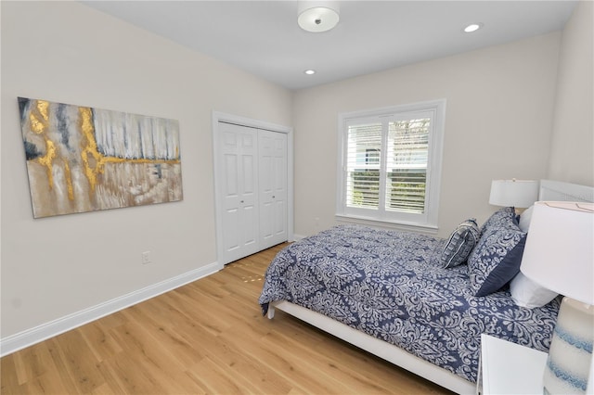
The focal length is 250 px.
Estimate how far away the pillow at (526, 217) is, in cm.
181.4
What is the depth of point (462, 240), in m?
1.82
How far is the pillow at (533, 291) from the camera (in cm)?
132.1
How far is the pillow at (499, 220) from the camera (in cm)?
197.8
